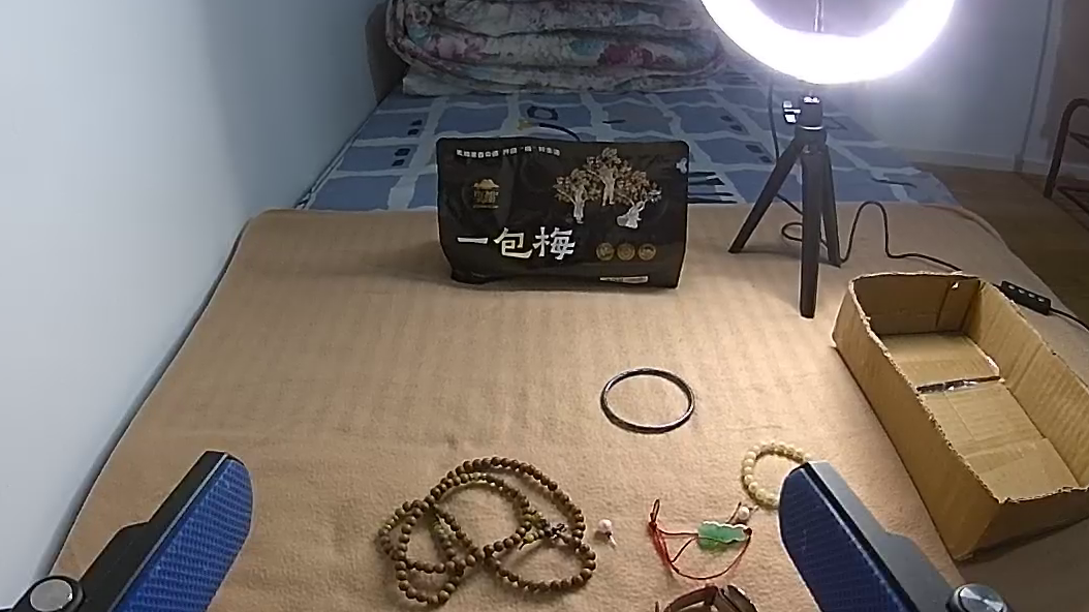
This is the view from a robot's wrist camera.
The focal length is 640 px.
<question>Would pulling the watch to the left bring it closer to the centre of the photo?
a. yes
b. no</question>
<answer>a</answer>
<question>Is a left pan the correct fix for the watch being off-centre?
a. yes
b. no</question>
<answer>b</answer>
